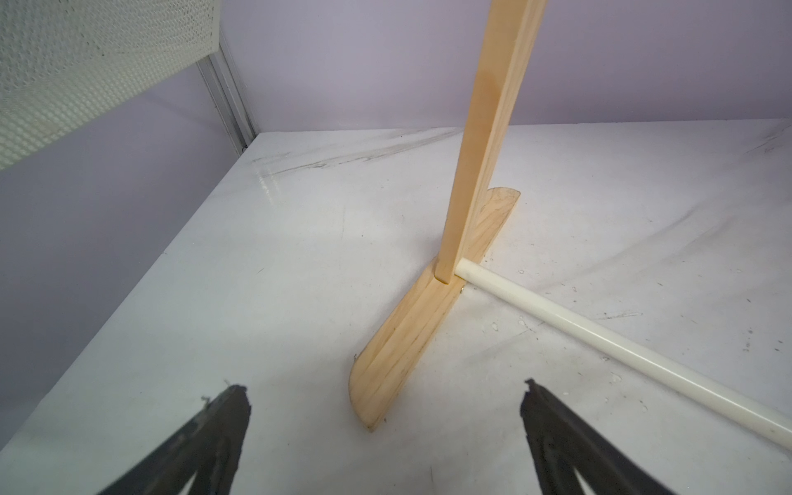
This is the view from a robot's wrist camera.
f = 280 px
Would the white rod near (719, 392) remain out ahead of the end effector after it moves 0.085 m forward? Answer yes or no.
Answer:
no
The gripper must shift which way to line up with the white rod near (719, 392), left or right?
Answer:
Easy: right.
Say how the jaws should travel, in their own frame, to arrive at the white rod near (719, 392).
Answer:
Go 0.181 m to the right, 0.050 m down and 0.039 m forward.
